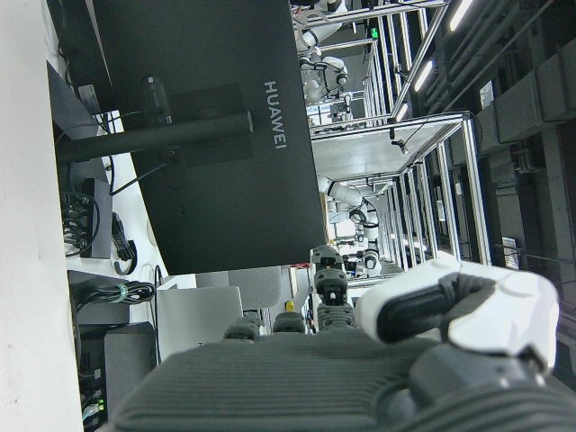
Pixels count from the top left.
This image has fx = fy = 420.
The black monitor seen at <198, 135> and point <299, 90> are 17.2 cm apart.
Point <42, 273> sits 50.6 cm from the camera.
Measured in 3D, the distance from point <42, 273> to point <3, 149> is 15.1 cm.
